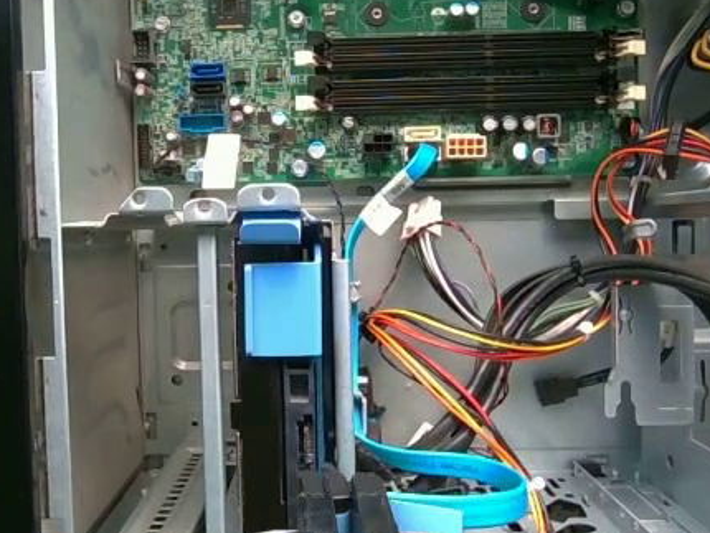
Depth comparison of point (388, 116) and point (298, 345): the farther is point (388, 116).
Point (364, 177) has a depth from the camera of 319 mm.
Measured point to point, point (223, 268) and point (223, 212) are 19 mm apart.
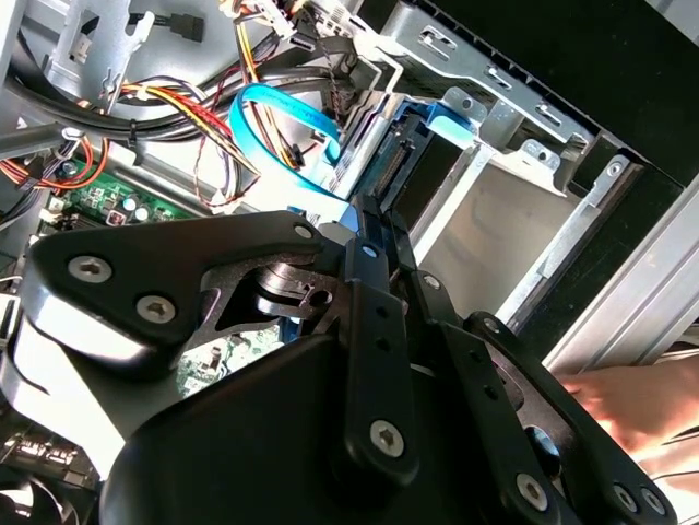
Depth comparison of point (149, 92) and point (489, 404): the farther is point (149, 92).
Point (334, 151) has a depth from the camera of 212 mm.
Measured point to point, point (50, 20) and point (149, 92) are 93 mm apart.
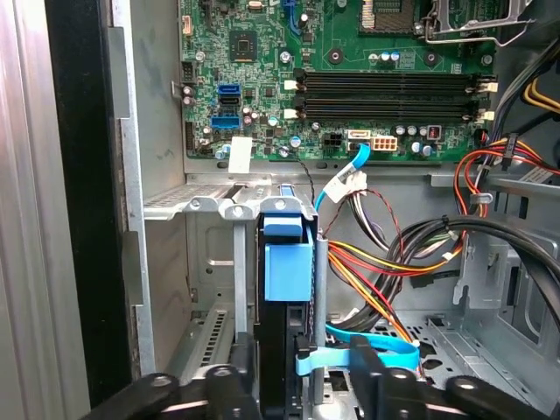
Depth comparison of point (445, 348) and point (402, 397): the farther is point (445, 348).
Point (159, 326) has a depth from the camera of 218 mm.
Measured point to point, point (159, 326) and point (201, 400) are 127 mm apart.
